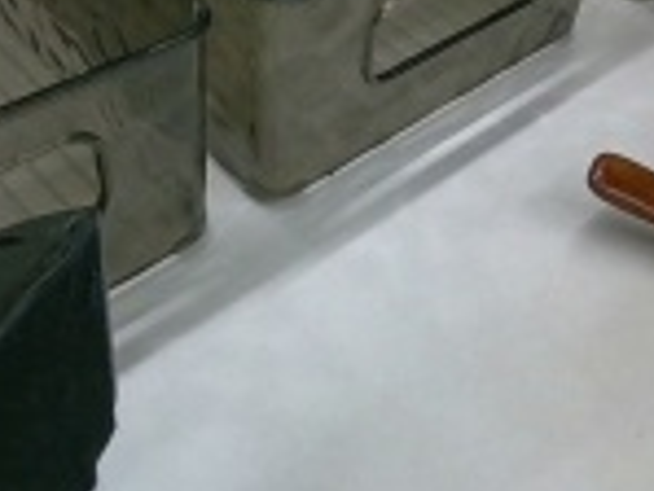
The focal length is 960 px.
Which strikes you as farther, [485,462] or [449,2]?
[449,2]

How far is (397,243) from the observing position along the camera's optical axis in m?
0.282

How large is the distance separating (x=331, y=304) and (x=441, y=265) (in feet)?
0.117

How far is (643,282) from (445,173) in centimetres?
7.0

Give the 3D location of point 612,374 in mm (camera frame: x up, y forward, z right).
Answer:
(-35, 257, 78)

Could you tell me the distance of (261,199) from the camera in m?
0.288

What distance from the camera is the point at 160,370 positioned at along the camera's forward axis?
250mm

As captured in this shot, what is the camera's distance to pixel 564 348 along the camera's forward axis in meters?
0.261

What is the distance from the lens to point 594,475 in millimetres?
238

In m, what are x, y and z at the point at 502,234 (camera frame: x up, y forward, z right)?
(0.003, 0.286, 0.054)

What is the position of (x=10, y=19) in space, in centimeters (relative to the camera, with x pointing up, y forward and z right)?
(7.7, 32.5, -10.6)

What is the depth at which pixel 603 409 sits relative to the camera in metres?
0.250

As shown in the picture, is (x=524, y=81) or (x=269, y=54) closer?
(x=269, y=54)

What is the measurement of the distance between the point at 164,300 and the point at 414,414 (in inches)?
2.94

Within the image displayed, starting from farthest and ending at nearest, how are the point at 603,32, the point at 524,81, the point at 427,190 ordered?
the point at 603,32
the point at 524,81
the point at 427,190

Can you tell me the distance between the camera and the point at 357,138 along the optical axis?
292mm

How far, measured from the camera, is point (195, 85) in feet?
0.755

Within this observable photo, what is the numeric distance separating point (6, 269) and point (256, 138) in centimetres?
18.8

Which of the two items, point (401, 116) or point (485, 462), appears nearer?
point (485, 462)

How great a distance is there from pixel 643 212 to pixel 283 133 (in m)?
0.106

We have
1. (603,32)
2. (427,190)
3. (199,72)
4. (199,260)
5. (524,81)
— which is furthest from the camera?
(603,32)

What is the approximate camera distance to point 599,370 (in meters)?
0.258
